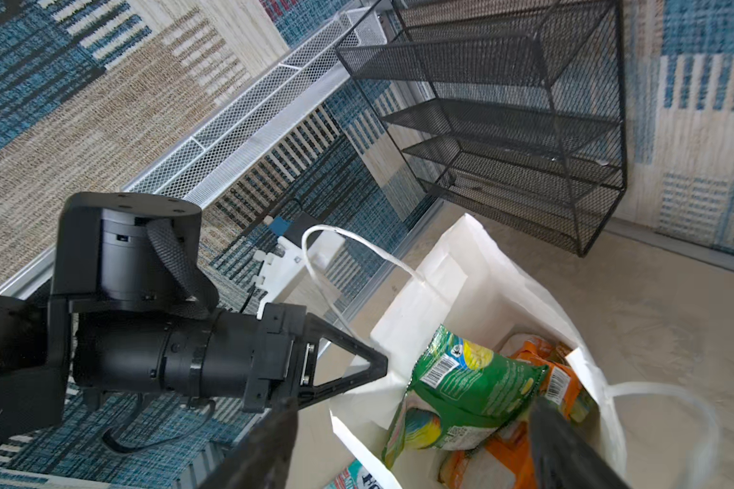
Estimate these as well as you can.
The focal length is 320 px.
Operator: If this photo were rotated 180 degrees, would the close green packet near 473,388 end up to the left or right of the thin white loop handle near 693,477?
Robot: right
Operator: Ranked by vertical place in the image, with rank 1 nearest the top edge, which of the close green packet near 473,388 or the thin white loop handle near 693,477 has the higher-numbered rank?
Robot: the thin white loop handle
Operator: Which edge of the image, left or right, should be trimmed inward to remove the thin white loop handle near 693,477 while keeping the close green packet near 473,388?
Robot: right
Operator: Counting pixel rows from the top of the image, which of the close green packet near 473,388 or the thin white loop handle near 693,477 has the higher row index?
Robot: the thin white loop handle
